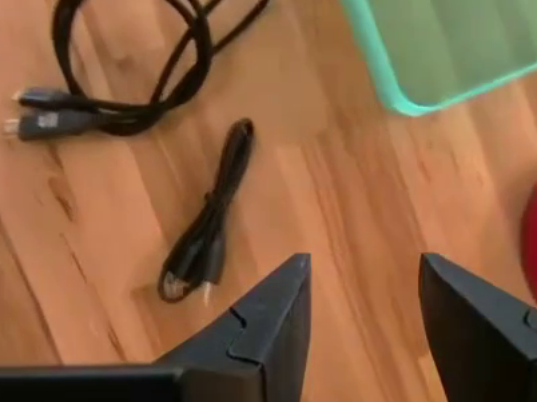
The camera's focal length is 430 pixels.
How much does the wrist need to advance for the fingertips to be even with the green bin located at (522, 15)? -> About 23.8 cm
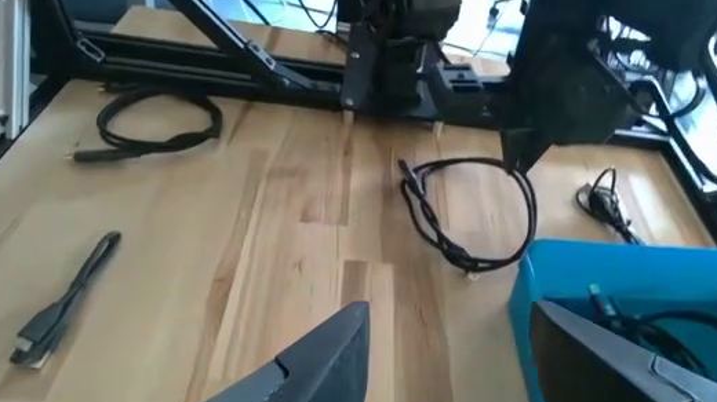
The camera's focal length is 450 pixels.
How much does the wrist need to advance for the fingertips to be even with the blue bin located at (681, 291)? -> About 28.7 cm
